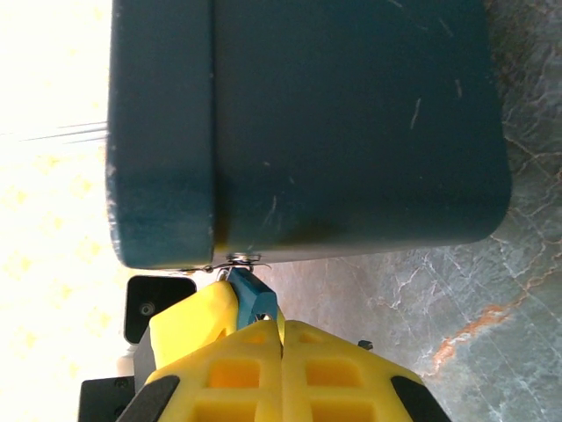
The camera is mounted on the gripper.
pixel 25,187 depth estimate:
71 centimetres
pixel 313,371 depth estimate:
7 centimetres
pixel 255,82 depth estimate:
6 centimetres
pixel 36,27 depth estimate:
52 centimetres
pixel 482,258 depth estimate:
11 centimetres
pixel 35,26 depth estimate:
52 centimetres
